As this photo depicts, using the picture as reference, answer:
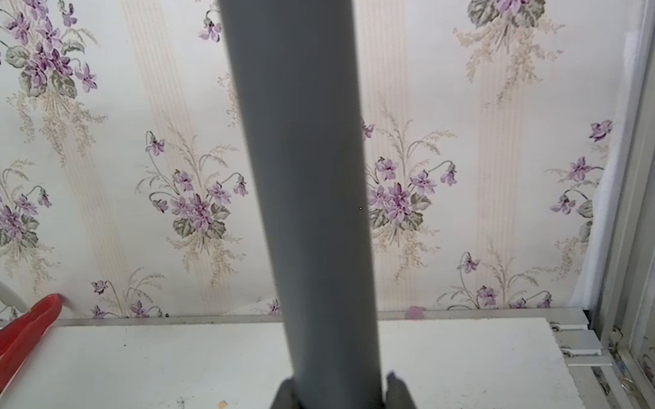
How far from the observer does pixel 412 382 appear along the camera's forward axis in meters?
0.382

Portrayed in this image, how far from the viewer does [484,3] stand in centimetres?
33.0

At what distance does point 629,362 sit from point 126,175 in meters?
0.555

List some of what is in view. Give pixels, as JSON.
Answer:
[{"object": "dark grey utensil rack", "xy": [291, 93]}]

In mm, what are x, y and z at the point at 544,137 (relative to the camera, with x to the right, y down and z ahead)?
(207, -60, 375)

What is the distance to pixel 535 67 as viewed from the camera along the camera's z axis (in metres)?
0.347

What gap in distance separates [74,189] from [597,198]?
56.5cm

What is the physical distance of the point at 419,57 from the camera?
0.360 m

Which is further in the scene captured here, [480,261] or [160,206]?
[160,206]

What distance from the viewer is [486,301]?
0.471 m

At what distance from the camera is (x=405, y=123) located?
391 millimetres

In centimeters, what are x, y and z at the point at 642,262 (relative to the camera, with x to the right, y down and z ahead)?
(30.0, 5.1, 38.1)

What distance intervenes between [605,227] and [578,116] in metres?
0.120

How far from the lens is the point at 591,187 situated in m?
0.391

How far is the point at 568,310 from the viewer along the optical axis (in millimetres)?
450

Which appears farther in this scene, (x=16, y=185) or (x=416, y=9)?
(x=16, y=185)

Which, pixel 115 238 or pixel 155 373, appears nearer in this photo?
pixel 155 373

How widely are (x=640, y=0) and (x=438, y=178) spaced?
0.216m
